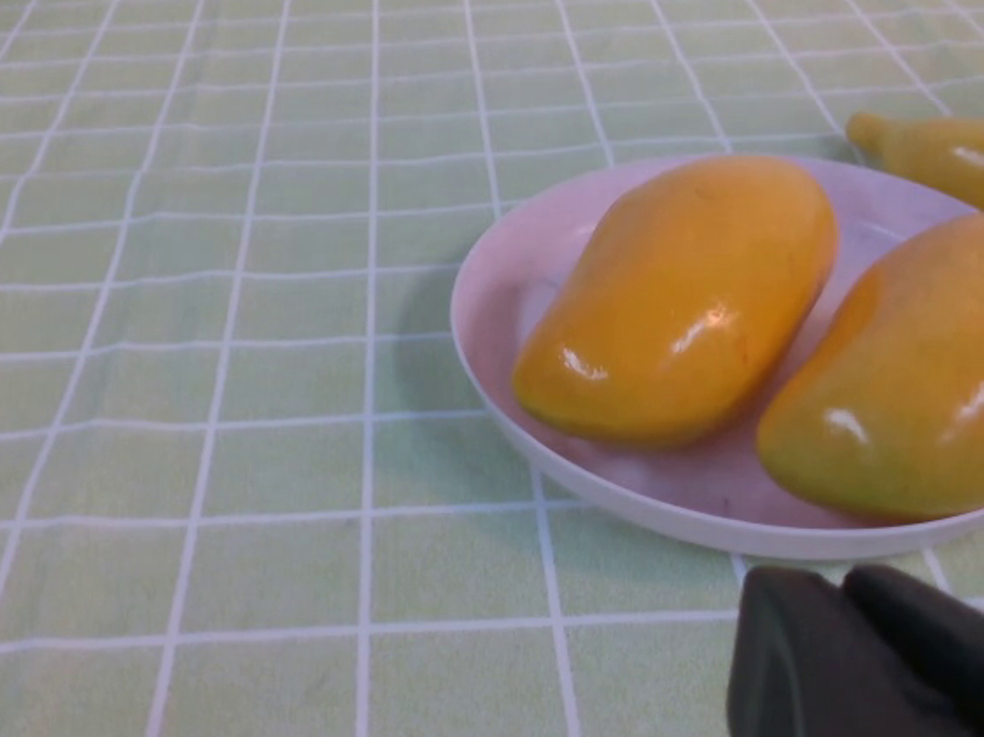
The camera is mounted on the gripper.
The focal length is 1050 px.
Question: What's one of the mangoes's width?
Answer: About 6.4 centimetres, judging by the image.

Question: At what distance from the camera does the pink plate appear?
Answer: Somewhere near 33.6 centimetres.

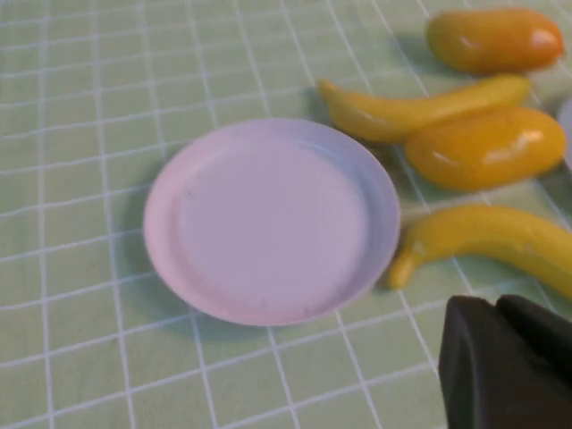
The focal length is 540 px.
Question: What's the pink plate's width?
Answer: About 18.9 centimetres, judging by the image.

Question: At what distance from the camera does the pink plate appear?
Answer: Somewhere near 41.7 centimetres.

